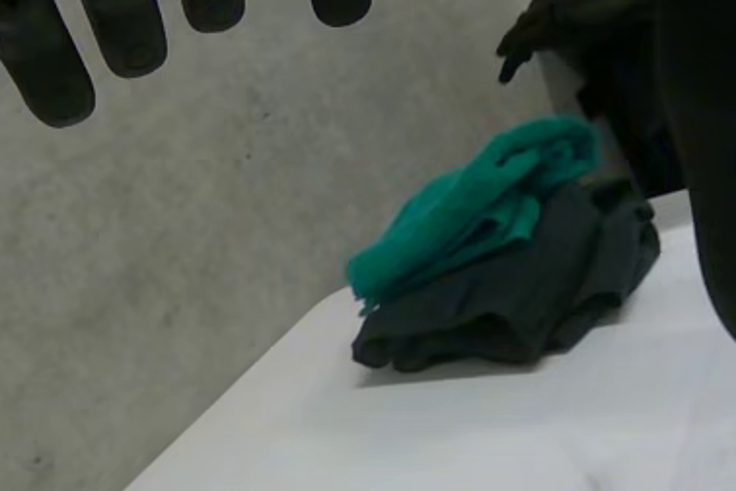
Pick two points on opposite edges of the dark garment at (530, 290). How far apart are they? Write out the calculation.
True size ≈ 23.3 cm
Edge pixels: (409, 371), (651, 211)
Size in the image = sqrt((651 - 409)^2 + (371 - 211)^2) = 290 px
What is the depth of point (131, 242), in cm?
81.9
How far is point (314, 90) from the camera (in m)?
1.101
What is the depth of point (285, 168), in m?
1.022
